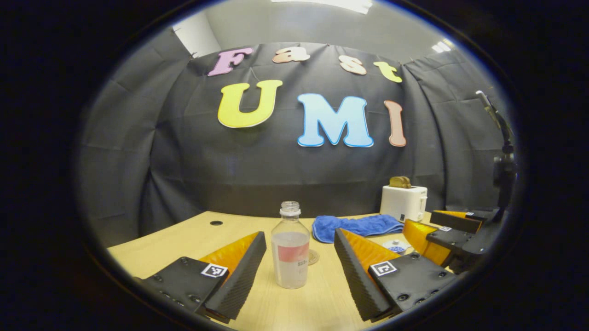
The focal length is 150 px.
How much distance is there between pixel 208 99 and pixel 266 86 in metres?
0.34

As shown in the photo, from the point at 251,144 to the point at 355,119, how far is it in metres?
0.50

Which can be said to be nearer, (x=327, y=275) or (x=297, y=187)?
(x=327, y=275)

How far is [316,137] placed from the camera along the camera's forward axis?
0.62m

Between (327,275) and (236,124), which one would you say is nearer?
(327,275)

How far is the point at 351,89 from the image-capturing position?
641mm

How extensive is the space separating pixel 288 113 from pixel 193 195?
2.220ft

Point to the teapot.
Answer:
(395, 246)

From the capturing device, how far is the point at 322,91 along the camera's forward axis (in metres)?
0.63

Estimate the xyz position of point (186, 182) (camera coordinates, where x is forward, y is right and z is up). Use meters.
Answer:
(0.633, -0.594, -0.085)

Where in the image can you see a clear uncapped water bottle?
[290, 250]

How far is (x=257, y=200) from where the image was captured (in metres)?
0.64

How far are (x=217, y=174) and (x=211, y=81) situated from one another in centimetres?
66.3

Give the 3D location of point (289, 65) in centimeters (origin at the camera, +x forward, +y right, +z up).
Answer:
(64.3, -3.8, 66.6)

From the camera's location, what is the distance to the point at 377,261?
0.07 metres

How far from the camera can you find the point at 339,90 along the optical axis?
63.7cm

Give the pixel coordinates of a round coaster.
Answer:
[313,257]

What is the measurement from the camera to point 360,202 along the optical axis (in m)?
0.64

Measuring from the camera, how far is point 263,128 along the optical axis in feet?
2.08
